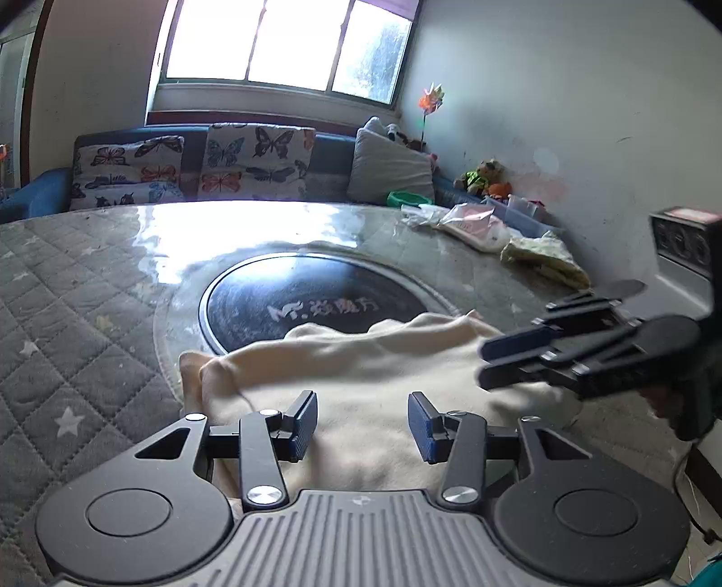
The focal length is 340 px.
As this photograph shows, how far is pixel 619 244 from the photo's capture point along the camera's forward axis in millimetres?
1353

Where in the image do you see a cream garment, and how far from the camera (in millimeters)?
(361, 375), 233 millimeters

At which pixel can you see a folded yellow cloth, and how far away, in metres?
[546,258], 0.576 metres

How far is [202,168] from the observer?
1.50 m

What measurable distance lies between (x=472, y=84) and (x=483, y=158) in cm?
62.4

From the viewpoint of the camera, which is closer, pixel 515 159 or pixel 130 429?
pixel 130 429

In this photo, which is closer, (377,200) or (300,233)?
(300,233)

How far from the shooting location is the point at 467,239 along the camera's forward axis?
0.60 metres

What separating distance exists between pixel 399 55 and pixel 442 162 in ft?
4.19

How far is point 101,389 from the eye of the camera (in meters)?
0.18

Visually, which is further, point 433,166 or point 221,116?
point 433,166

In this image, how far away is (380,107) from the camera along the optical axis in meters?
2.58

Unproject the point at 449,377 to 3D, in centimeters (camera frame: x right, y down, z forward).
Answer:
(6.3, 4.3, 23.7)

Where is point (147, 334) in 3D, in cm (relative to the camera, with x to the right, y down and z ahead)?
(-17.5, 1.4, 23.3)

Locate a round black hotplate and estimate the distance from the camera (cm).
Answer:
(312, 298), 34.0 cm

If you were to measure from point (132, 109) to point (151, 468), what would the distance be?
2085 millimetres

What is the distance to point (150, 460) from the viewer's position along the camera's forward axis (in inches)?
2.53

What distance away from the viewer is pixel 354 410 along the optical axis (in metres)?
0.19

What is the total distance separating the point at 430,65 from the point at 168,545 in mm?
3171

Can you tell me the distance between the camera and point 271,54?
6.562 feet

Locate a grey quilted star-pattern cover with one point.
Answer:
(68, 316)
